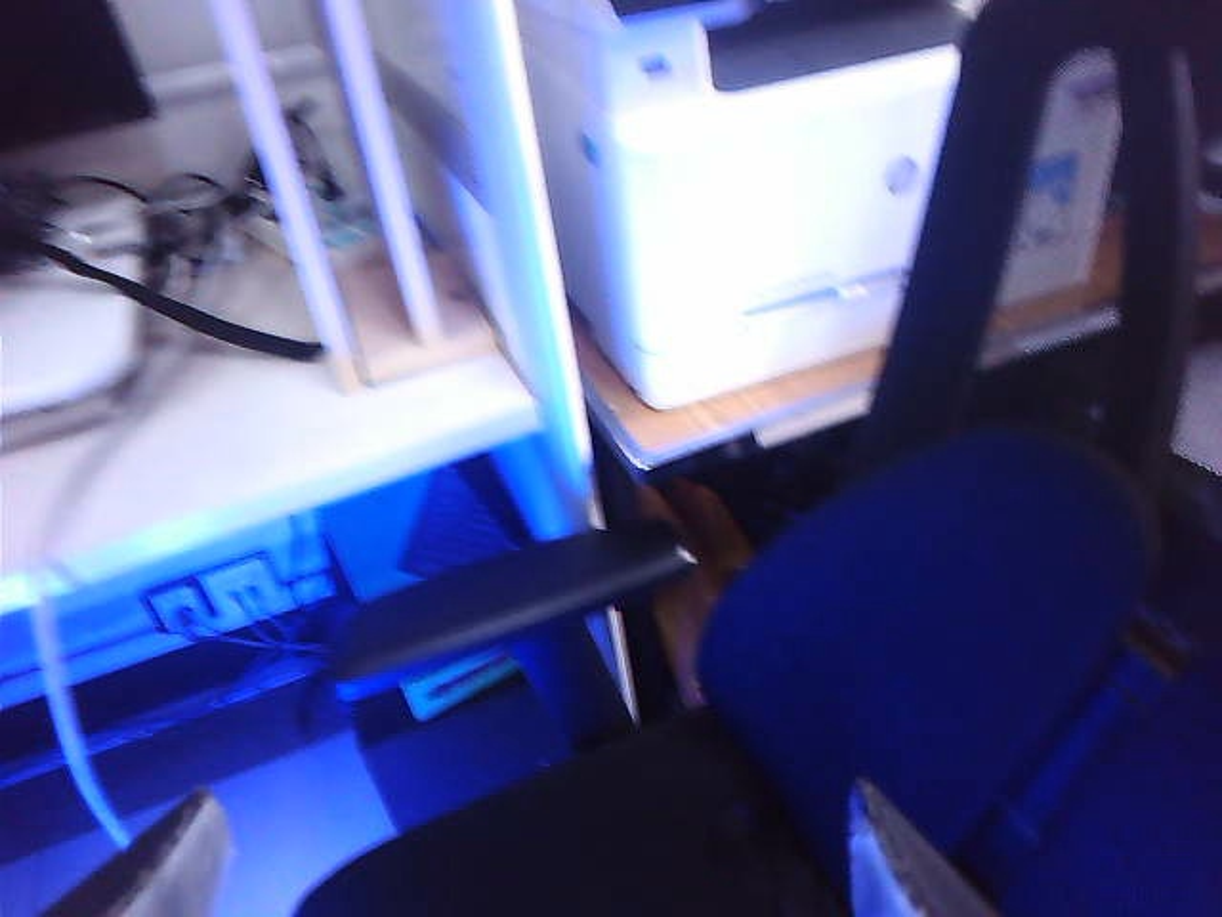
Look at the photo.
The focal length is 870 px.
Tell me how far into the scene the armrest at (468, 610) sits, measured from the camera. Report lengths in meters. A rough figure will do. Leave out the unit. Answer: 0.60
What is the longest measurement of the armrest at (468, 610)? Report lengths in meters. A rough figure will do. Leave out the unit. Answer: 0.25
